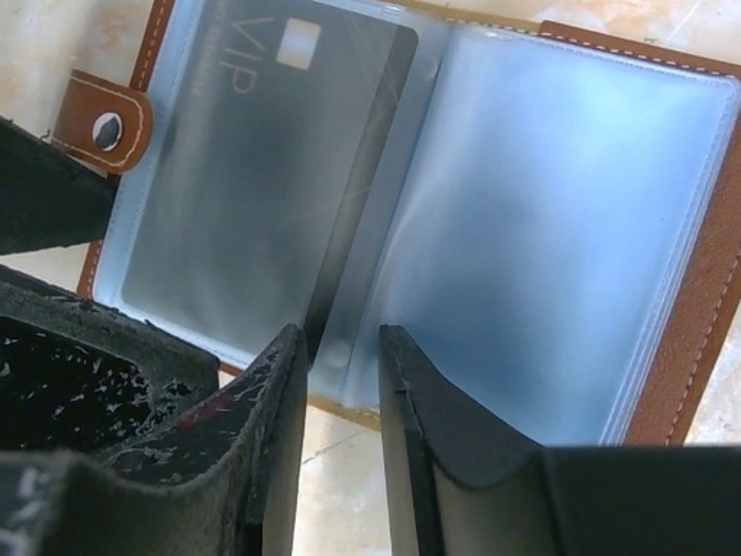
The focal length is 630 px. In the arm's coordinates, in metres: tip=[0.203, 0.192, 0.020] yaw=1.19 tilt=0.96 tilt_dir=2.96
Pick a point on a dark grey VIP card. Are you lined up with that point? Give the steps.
Dark grey VIP card: pixel (295, 74)
Going straight down, the gripper lands at: (352, 334)
Error right in the image ≈ -0.013 m
Error up in the image ≈ 0.064 m
Image right, in the arm's axes = (cos(yaw), sin(yaw)) = (cos(1.19), sin(1.19)) = (0.372, 0.928)
Image up, in the arm's axes = (-sin(yaw), cos(yaw)) = (-0.928, 0.372)
Move = error right × image right + error up × image up = -0.013 × (0.372, 0.928) + 0.064 × (-0.928, 0.372) = (-0.064, 0.012) m
Target = tip + move = (0.203, 0.192) + (-0.064, 0.012) = (0.139, 0.204) m
Distance to move = √((-0.064)² + 0.012²) = 0.065 m
Lined up (within 0.02 m)? 0.065 ≥ 0.02, so no
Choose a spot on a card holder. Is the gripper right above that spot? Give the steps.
Card holder: pixel (572, 161)
Going straight down, the gripper lands at: (352, 334)
Error right in the image ≈ 0.053 m
Error up in the image ≈ 0.040 m
Image right, in the arm's axes = (cos(yaw), sin(yaw)) = (cos(1.19), sin(1.19)) = (0.372, 0.928)
Image up, in the arm's axes = (-sin(yaw), cos(yaw)) = (-0.928, 0.372)
Move = error right × image right + error up × image up = 0.053 × (0.372, 0.928) + 0.040 × (-0.928, 0.372) = (-0.017, 0.064) m
Target = tip + move = (0.203, 0.192) + (-0.017, 0.064) = (0.186, 0.256) m
Distance to move = √((-0.017)² + 0.064²) = 0.066 m
Lined up (within 0.02 m)? 0.066 ≥ 0.02, so no
